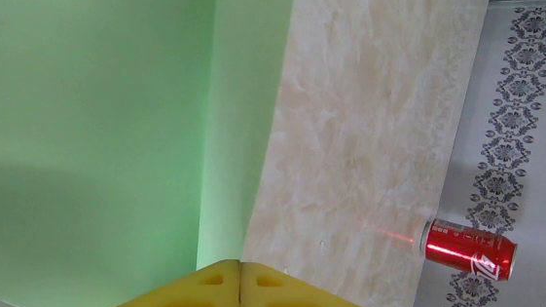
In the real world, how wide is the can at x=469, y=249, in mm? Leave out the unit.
64
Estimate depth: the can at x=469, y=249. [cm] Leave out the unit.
54.0
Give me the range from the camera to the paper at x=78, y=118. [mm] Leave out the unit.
123
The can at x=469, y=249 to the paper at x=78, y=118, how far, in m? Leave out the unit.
0.589
